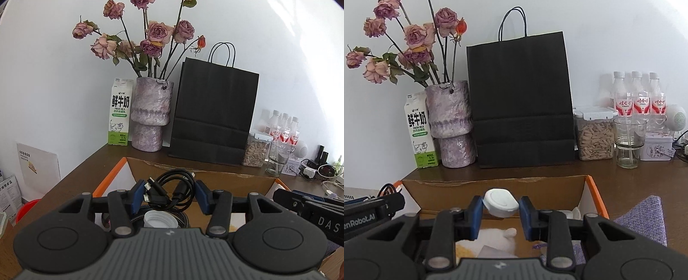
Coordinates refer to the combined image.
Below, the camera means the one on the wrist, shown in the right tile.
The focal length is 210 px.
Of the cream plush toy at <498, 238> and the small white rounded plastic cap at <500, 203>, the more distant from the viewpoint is the cream plush toy.
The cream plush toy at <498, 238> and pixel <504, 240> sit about 0.3 inches from each other.
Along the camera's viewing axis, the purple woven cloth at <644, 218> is 5.1 inches out.
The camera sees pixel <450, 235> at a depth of 2.7 inches.
